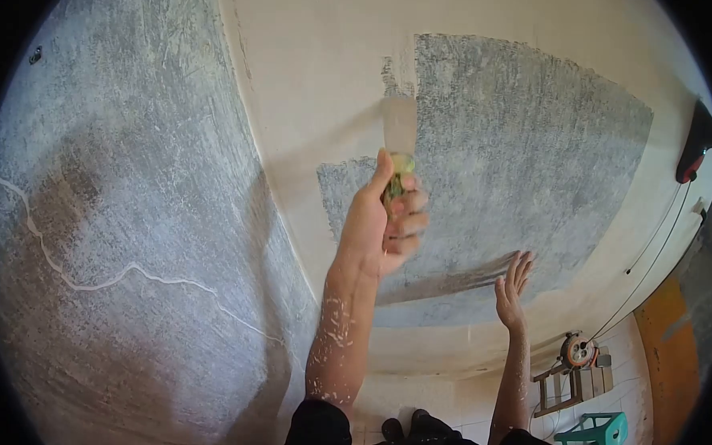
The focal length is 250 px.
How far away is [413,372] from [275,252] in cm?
115.7

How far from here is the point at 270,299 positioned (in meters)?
0.37

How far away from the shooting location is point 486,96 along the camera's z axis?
248 mm

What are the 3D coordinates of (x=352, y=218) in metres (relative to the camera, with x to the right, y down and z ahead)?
(-0.004, -0.004, 0.238)

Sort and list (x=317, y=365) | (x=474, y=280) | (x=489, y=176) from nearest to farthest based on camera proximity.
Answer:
(x=317, y=365), (x=489, y=176), (x=474, y=280)

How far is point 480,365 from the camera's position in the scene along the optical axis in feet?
3.39

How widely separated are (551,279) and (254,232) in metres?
0.69

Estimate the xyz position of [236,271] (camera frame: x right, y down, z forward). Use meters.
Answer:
(-0.153, 0.061, 0.286)

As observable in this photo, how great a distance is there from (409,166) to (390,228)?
71 millimetres

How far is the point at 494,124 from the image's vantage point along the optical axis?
10.68 inches

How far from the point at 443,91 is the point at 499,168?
0.476 feet

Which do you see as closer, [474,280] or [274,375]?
[274,375]

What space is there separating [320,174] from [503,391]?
54.2cm

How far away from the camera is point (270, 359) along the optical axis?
13.97 inches

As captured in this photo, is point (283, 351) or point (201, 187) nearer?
point (201, 187)

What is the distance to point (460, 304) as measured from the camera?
57.8 centimetres

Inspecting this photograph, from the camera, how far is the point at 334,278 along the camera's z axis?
25.0 centimetres

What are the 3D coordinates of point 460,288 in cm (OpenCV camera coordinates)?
(24.7, 15.4, 53.2)

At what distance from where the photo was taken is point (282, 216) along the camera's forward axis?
0.42 m

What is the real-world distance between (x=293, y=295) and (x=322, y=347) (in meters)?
0.20

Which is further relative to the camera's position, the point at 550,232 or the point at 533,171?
the point at 550,232

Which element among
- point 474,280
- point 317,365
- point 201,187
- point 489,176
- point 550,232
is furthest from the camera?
point 474,280

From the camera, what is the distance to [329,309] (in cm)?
26.7
